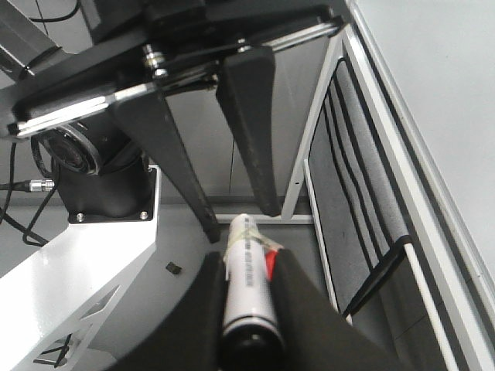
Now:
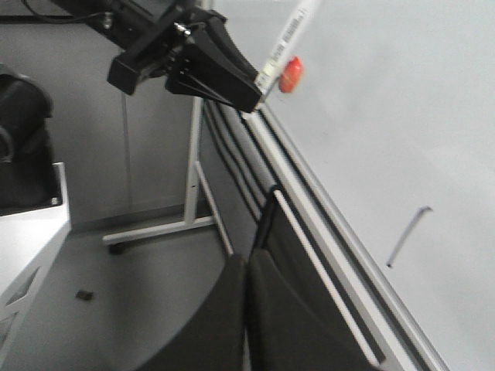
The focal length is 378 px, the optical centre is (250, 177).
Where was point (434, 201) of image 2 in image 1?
out of view
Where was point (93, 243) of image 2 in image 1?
[190, 217]
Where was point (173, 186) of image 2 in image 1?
[276, 177]
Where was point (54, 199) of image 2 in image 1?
[144, 213]
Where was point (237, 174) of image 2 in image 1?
[354, 198]
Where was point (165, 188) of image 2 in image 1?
hidden
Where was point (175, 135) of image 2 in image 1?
[288, 126]
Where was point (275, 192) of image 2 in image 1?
[407, 245]
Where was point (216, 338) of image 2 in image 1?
on the gripper
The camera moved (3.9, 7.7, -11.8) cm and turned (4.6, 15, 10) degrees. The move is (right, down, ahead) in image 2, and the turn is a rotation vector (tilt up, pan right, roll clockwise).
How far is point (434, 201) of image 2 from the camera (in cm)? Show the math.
Match in image 1: out of view, so can't triangulate
Depth by eye ~ 33.1 cm
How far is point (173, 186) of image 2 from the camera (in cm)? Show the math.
Match in image 1: (276, 177)
Lens distortion: small
With the camera's turn undone = (276, 177) rotated by (-4.6, -15, -10) degrees = (179, 212)
Shift in y = 212 - 186 = 26 px
Pixels from centre = 212 - 177 = 35 px
Depth = (focal length * move down - pixels from centre * move ahead) / shift = (378 * 7.7 - 35 * (-11.8)) / 26 = (2910.6 - (-413)) / 26 = 3323.6 / 26 = 127.8 cm
